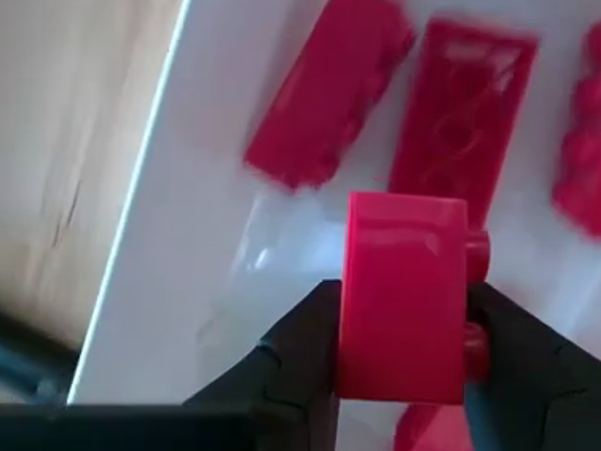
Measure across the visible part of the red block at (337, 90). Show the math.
Real span ≈ 2.6 cm
Edges: (293, 66), (369, 107)
Span in the image = sqrt((369 - 293)^2 + (107 - 66)^2) = 86 px
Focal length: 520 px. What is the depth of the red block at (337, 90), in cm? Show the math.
Depth = focal length * real span / span in the image = 520 * 2.6 / 86 = 15.7 cm
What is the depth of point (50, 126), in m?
0.207
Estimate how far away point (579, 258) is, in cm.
17.8
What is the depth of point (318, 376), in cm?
6.6
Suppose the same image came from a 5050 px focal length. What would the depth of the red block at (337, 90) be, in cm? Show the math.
Depth = focal length * real span / span in the image = 5050 * 2.6 / 86 = 152.7 cm
